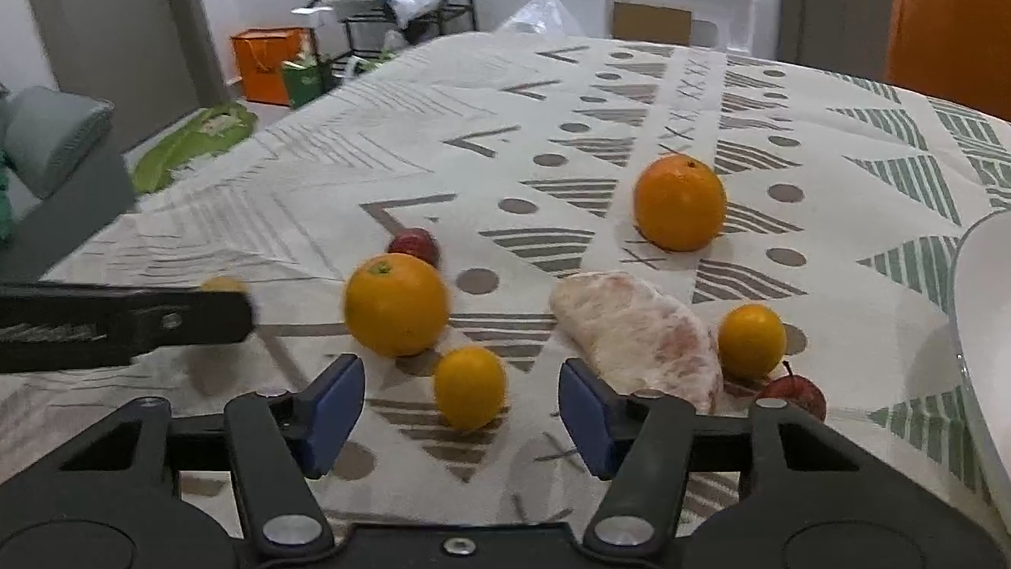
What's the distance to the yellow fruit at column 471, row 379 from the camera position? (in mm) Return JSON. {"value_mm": 173}
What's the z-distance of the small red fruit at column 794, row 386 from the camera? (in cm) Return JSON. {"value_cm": 14.6}
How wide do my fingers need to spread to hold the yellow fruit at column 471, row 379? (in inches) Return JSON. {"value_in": 0.9}
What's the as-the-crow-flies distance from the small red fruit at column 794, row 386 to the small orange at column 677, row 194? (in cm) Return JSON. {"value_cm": 9.9}
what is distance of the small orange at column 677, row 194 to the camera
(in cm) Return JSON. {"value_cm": 22.2}
